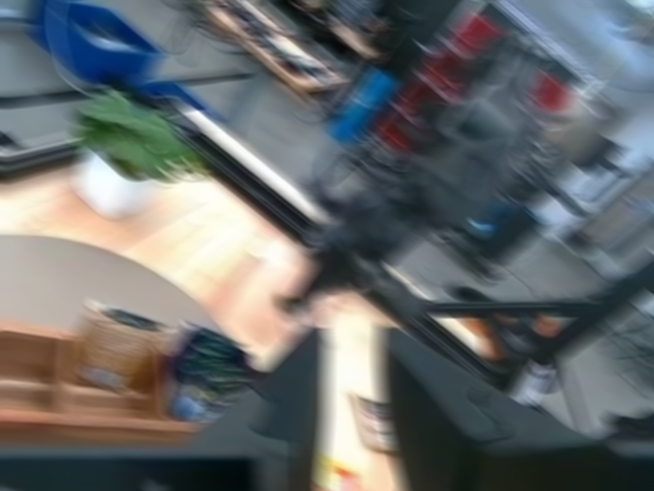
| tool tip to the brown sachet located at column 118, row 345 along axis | 24 cm |
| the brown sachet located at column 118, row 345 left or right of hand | left |
